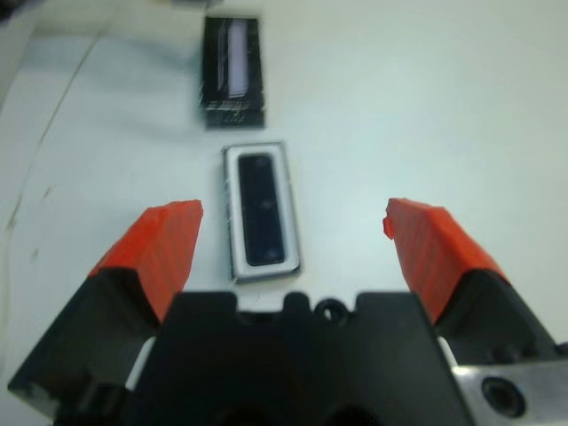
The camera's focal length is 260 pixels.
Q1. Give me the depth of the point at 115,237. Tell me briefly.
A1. I'd say 19.7 cm.

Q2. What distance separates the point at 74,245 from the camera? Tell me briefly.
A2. Depth: 19.0 cm.

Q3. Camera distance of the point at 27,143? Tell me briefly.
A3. 21.5 cm.

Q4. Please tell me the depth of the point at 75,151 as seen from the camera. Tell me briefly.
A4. 21.9 cm.

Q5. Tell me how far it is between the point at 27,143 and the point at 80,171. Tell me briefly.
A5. approx 5.6 cm

